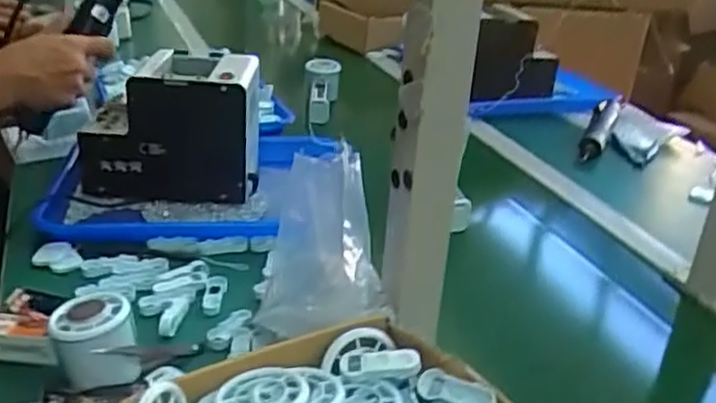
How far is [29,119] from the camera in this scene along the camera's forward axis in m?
0.812

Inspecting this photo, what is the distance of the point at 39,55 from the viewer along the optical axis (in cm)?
77.9

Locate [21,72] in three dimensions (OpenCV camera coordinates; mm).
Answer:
(-345, -132, 742)

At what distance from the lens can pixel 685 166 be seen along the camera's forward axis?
3.298ft

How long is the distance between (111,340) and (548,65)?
2.782 ft

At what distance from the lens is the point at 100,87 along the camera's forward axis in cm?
110.1

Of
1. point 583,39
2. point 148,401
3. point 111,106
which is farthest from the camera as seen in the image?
point 583,39

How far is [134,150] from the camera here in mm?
797

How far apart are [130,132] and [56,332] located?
32.8 centimetres

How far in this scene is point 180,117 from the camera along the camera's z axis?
0.780 meters

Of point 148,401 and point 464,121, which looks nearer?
point 148,401

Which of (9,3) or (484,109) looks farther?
(9,3)

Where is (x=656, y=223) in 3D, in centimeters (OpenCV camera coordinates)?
(42.5, 3.1, 102.9)

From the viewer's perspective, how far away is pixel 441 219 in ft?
1.908

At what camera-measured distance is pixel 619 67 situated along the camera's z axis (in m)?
1.525

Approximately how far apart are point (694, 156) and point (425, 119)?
2.192 ft

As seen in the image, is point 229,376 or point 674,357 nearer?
point 229,376

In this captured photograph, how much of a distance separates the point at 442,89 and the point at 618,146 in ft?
2.024

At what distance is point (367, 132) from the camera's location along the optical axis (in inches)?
45.87

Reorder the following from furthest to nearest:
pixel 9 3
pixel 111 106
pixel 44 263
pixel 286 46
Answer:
1. pixel 286 46
2. pixel 9 3
3. pixel 111 106
4. pixel 44 263

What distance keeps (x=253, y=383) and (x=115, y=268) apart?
29.7 cm

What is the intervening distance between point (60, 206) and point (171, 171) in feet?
0.404

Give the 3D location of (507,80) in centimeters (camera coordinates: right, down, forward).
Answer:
(22.3, -18.1, 108.2)
